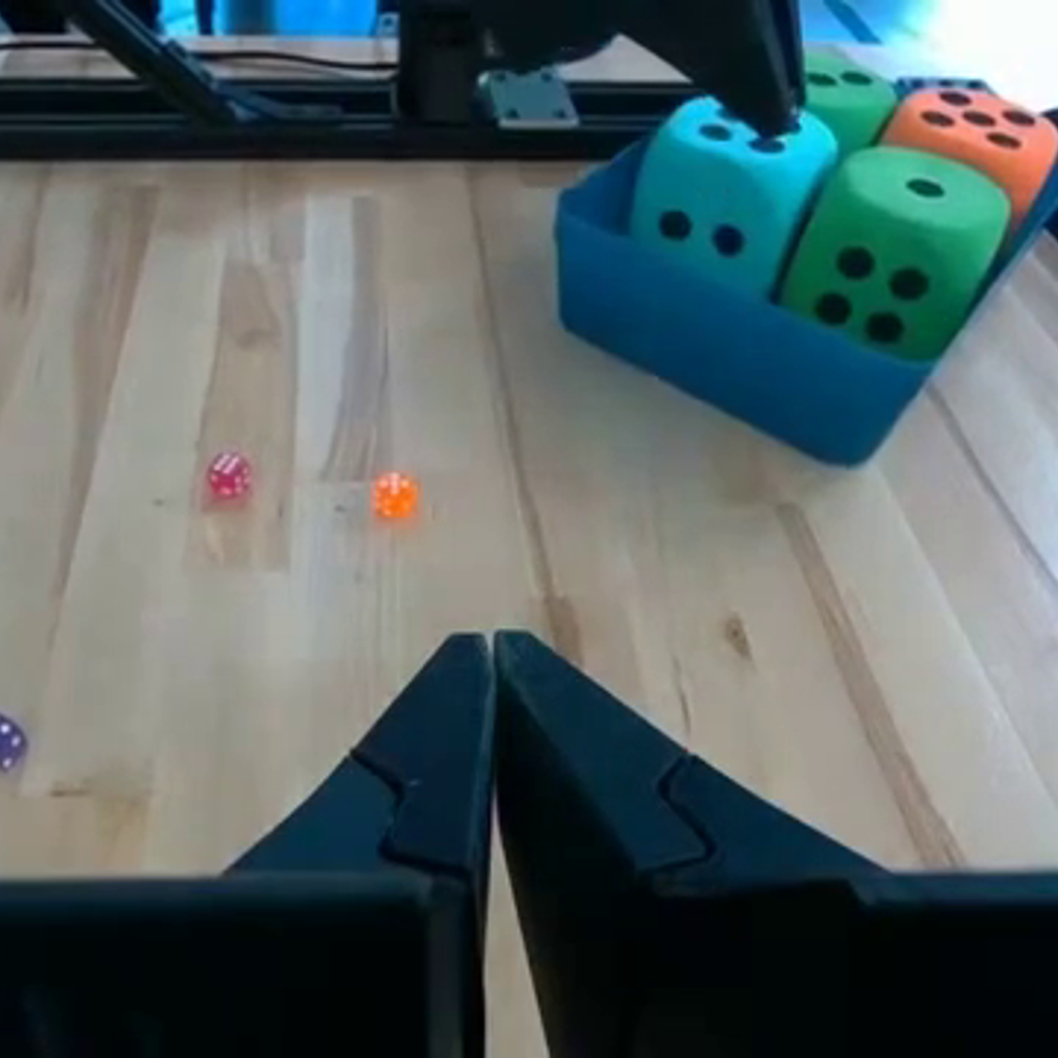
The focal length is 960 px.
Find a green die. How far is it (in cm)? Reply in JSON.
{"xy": [909, 218], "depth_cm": 41.9}
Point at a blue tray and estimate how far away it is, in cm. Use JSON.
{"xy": [759, 362], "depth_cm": 42.4}
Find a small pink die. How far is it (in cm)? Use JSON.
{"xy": [230, 471], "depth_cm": 40.5}
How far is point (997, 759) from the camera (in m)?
0.335
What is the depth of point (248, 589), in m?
0.375
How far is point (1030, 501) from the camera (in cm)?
42.0
